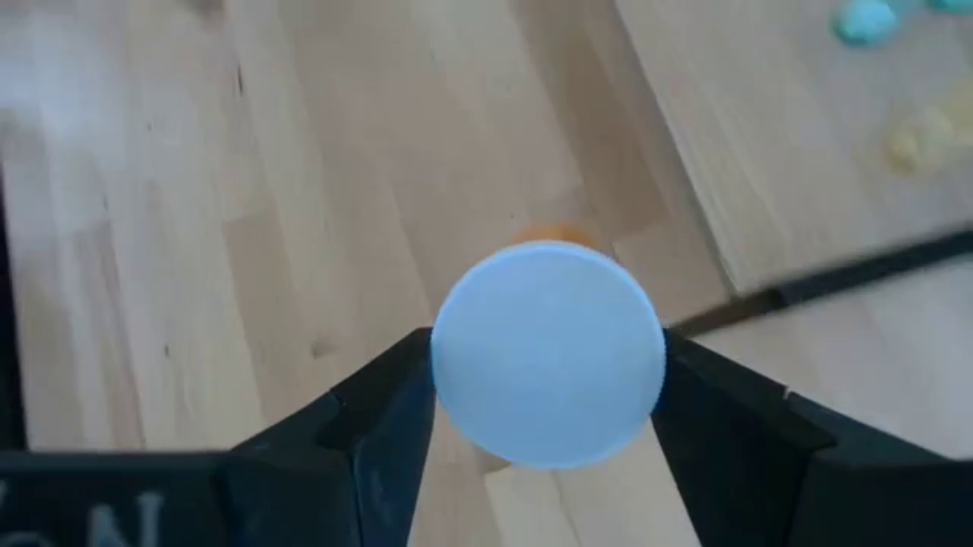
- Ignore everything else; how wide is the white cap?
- about 4.3 cm
